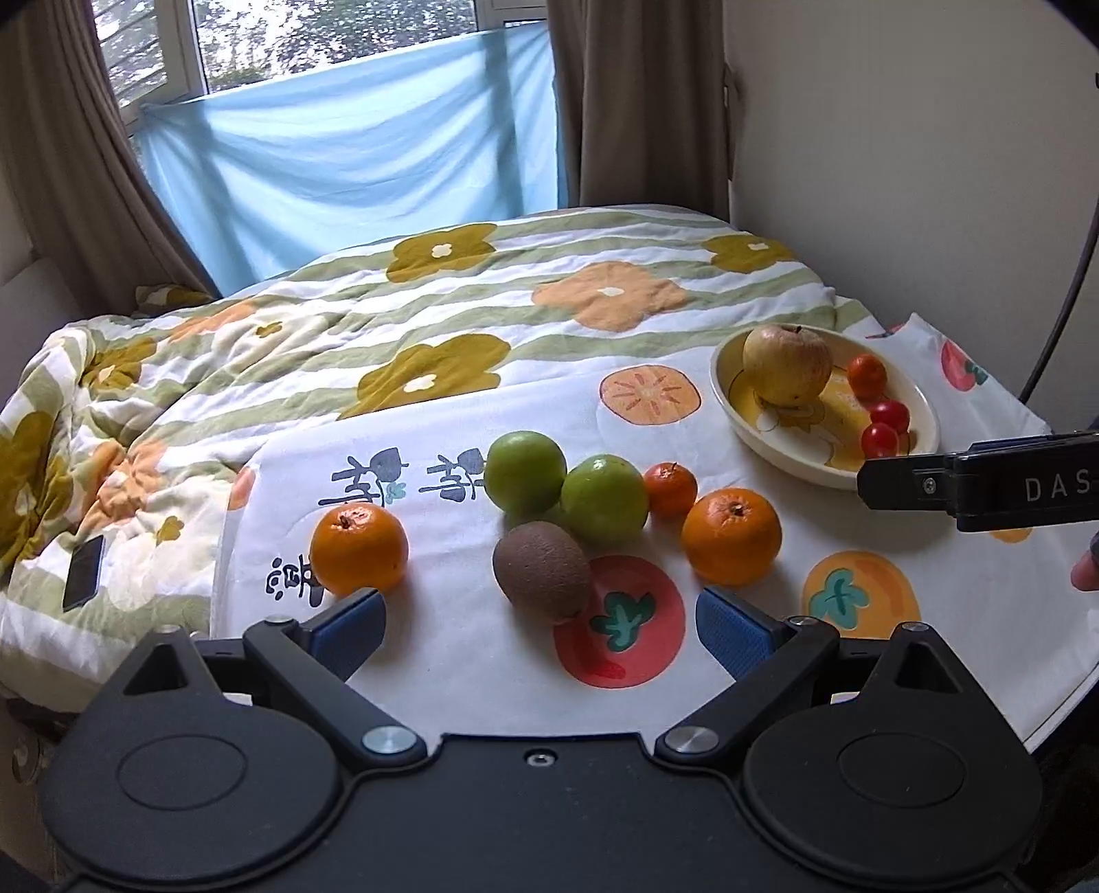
Input: Tapping the kiwi at (540, 565) on its left side as the camera sees it: will that move the kiwi at (540, 565) away from the wrinkled brown apple at (788, 360)?
Output: no
Input: Which side of the green fruit at (604, 500) would I tap, right or left as seen in the image, to move it closer to the wrinkled brown apple at (788, 360)?
Output: left
